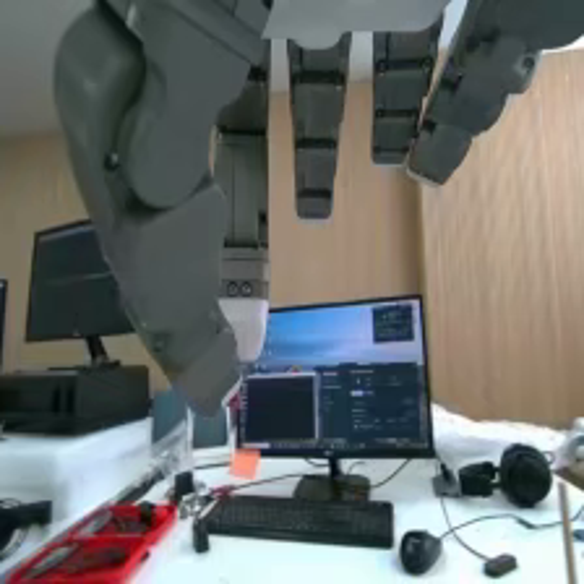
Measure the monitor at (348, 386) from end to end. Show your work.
True size: about 53.1 cm
Opposite edges: (240, 396), (427, 380)
Size in the image = sqrt((427 - 240)^2 + (396 - 380)^2) = 188 px
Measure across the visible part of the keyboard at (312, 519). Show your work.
True size: about 42.7 cm
Opposite edges: (212, 512), (392, 526)
Size in the image = sqrt((392 - 212)^2 + (526 - 512)^2) = 181 px
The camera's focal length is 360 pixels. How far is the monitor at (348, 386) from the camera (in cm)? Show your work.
Distance = focal length * true size / size in the image = 360 * 53.1 / 188 = 101.7 cm
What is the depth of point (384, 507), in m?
0.841
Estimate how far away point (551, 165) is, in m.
2.394
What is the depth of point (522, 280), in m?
2.360
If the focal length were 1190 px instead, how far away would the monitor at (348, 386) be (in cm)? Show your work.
Distance = focal length * true size / size in the image = 1190 * 53.1 / 188 = 336.1 cm
